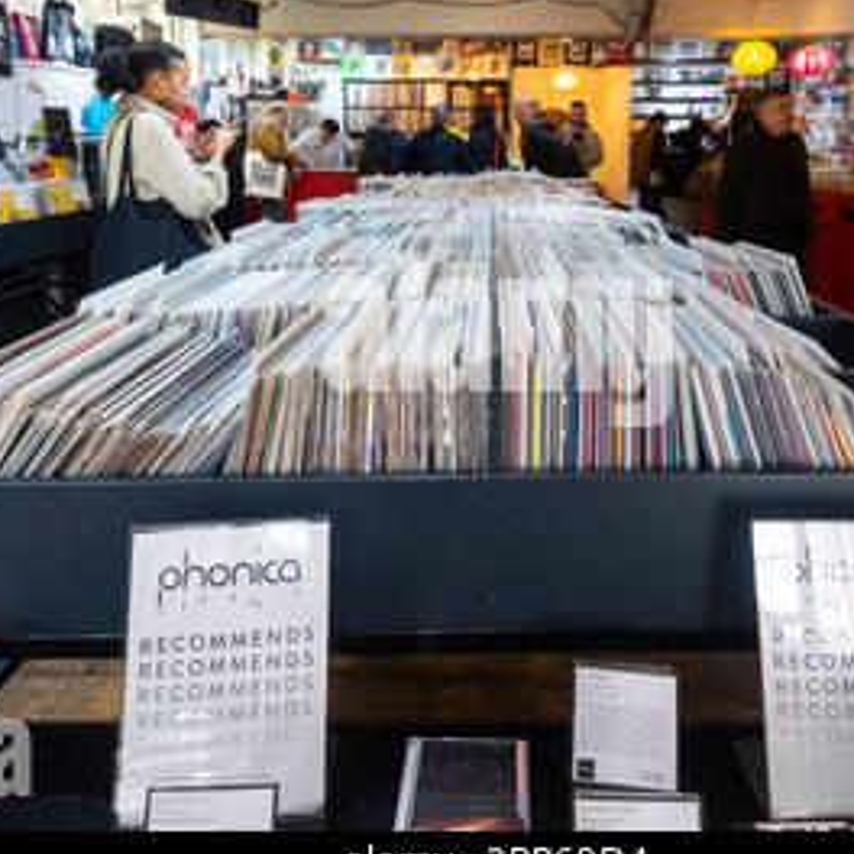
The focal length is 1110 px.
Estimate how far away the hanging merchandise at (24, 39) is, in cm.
699.2
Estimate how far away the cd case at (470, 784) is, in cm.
99.4
